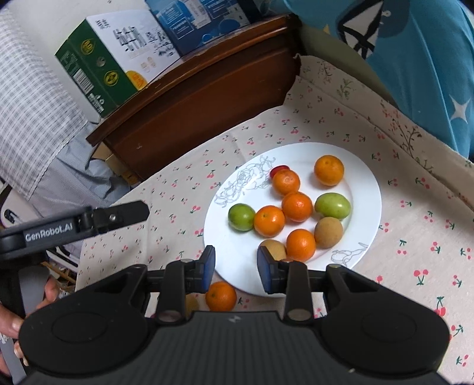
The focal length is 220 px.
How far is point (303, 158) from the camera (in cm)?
27.1
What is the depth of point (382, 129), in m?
0.198
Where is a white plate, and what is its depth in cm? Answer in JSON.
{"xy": [249, 185], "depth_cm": 29.2}
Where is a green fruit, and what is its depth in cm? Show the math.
Position in the image: (240, 214)
Edge pixels: (238, 230), (243, 203)
Size in the image = √((243 - 238)² + (230 - 203)²) = 27 px
Actual size ≈ 2.9 cm
Depth = focal length · actual size / size in the image = 220 · 2.9 / 27 = 23.6 cm
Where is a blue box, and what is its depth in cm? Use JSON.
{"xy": [191, 23], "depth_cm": 44.3}
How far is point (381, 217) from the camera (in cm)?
17.8
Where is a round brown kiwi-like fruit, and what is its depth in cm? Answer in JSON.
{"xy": [328, 230], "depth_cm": 17.6}
